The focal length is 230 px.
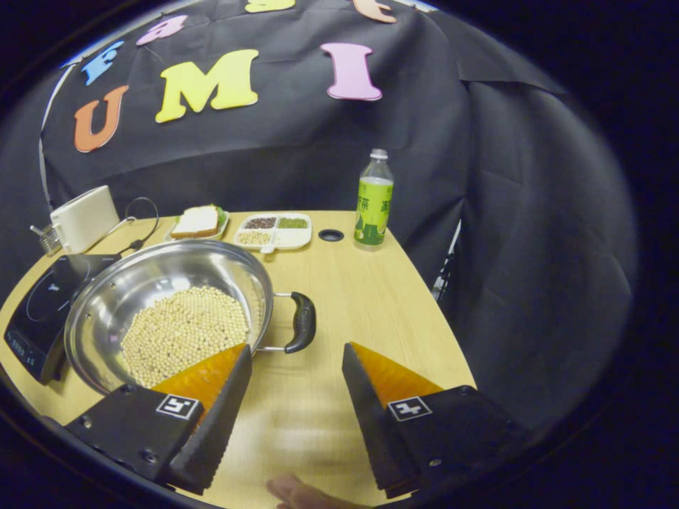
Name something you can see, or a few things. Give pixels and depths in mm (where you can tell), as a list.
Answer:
- induction cooktop (44, 308)
- worktop (380, 311): 299 mm

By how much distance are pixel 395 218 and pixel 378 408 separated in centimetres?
75.0

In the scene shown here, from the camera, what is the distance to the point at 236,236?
439 millimetres

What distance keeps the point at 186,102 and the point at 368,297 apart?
0.83 m

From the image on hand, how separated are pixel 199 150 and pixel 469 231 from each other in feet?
3.09

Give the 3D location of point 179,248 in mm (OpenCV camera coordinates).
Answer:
(-235, -12, 277)

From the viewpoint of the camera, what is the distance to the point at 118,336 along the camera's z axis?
171 mm

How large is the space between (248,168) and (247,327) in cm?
58.4

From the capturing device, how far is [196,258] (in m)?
0.28

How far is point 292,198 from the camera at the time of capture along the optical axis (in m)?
0.71

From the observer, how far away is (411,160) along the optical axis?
0.66 m

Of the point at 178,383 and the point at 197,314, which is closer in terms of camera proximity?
the point at 178,383

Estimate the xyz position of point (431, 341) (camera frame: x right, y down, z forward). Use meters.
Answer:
(0.122, 0.121, 0.253)

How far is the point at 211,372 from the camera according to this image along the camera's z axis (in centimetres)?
8.9

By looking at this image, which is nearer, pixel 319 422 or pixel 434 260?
pixel 319 422

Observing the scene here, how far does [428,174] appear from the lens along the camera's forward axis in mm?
681

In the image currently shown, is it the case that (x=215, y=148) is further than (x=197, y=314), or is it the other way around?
(x=215, y=148)

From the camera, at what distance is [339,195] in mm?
727
